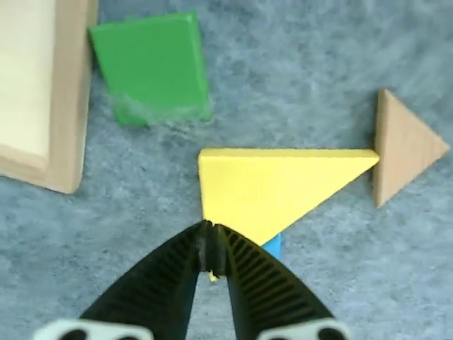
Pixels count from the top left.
How wide is the green square block from the gripper's point of view in millimeters?
=> 35 millimeters.
Need depth of the green square block from the camera. Answer in millimeters.
=> 105 millimeters.
Give the depth of the yellow triangle at pixel (x=257, y=190) relative to the camera. Answer in millimeters.
=> 127 millimeters.
